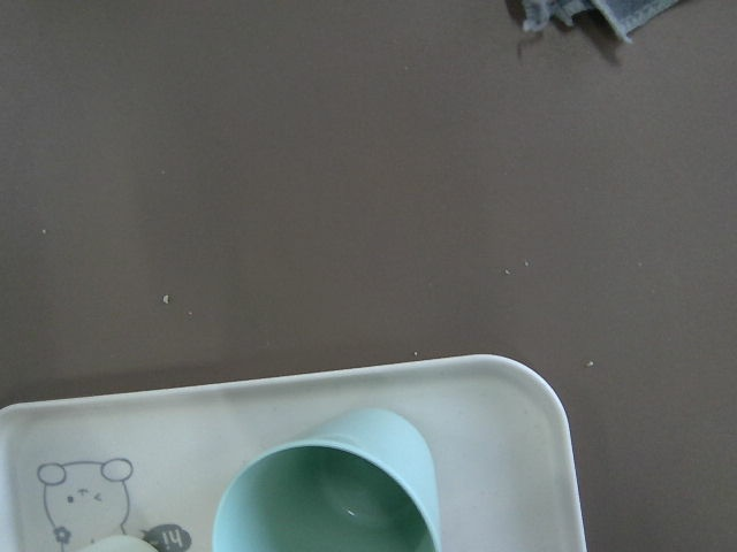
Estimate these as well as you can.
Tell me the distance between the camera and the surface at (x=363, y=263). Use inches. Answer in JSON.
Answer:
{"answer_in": 10.0}
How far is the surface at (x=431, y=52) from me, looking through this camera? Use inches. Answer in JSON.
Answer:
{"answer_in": 9.7}
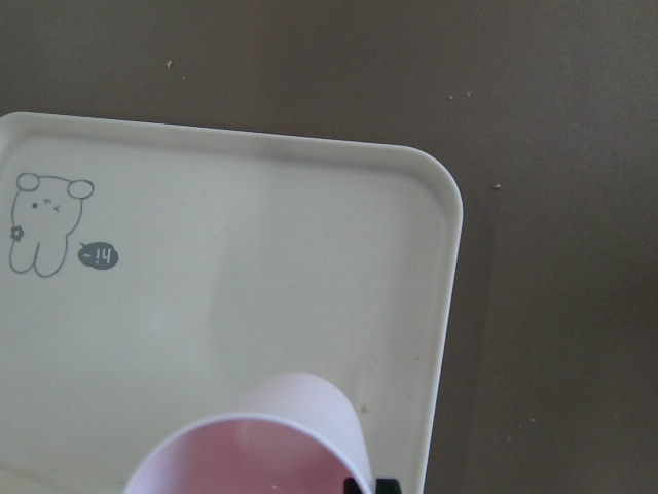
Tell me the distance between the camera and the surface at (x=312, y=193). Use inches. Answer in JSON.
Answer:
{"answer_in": 10.1}
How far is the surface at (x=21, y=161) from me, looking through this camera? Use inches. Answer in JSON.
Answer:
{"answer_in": 12.1}
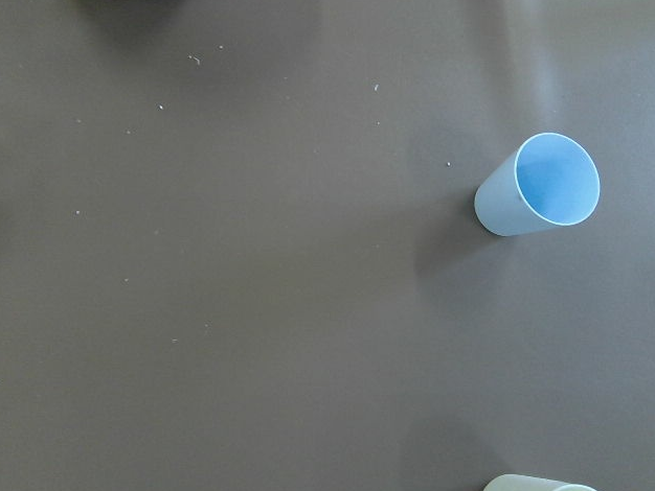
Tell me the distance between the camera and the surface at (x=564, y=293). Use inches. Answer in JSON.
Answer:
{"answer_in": 17.8}
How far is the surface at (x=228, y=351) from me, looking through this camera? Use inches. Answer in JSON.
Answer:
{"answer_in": 14.8}
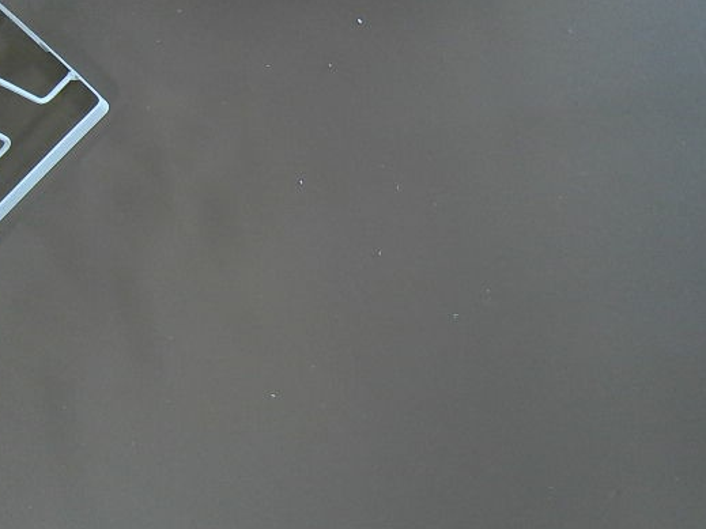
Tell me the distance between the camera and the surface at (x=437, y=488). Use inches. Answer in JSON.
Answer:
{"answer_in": 15.1}
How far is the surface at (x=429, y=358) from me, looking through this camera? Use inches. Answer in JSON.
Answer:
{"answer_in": 15.2}
